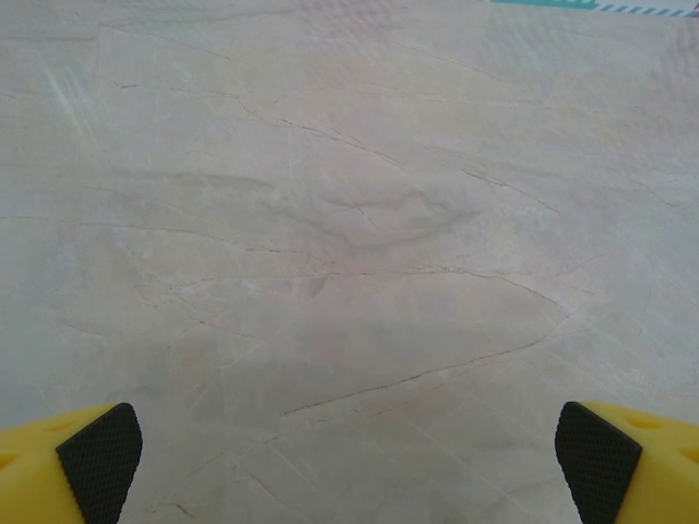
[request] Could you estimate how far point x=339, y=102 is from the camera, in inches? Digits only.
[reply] 9.7
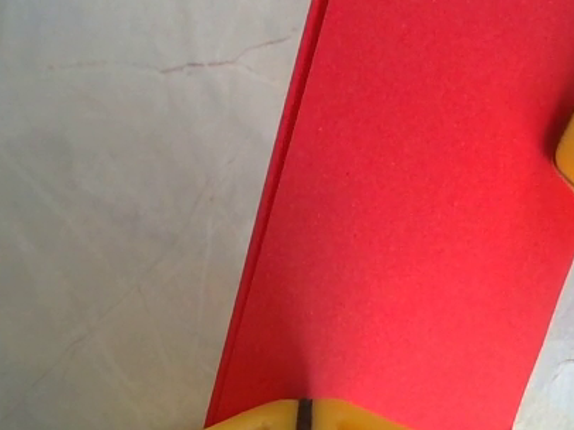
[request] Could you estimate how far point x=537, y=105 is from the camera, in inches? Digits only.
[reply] 4.1
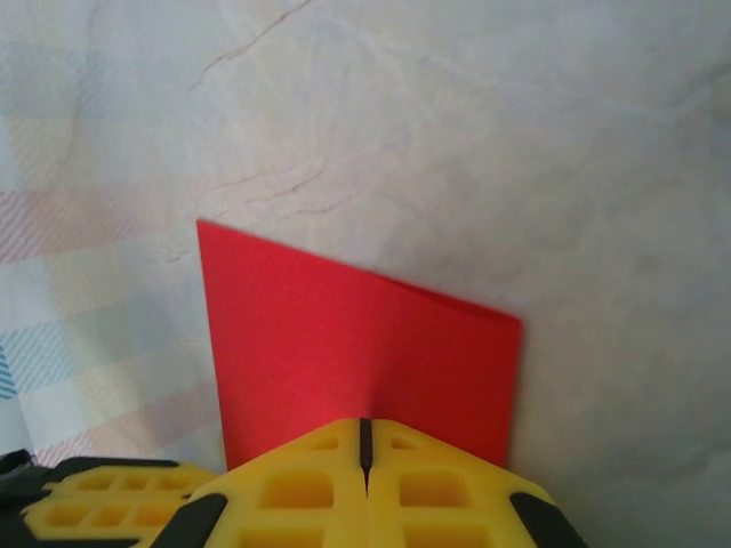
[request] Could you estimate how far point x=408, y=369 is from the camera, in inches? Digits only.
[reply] 3.3
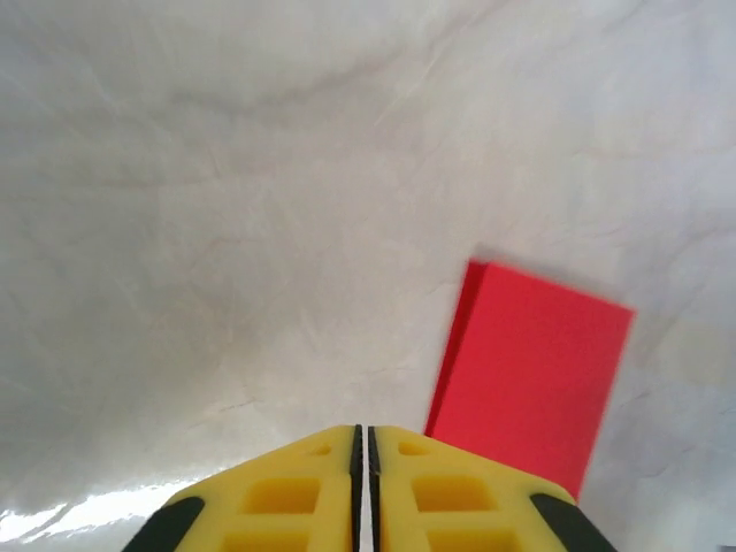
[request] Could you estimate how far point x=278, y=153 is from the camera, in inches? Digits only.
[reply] 4.3
